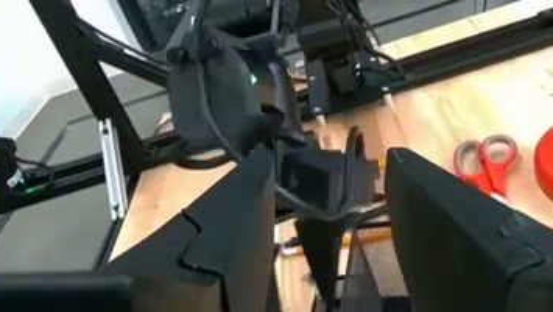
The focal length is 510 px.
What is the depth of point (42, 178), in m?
0.874
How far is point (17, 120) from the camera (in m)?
3.229
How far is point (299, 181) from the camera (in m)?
0.372
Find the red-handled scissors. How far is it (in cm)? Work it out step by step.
Position in the image: (485, 158)
Edge pixels: (455, 151), (507, 168)
Apparent span = sqrt((507 - 455)^2 + (168 - 151)^2) = 55 px
Actual span: about 6.5 cm
Distance from the camera = focal length * actual span / apparent span = 510 * 6.5 / 55 = 60.3 cm
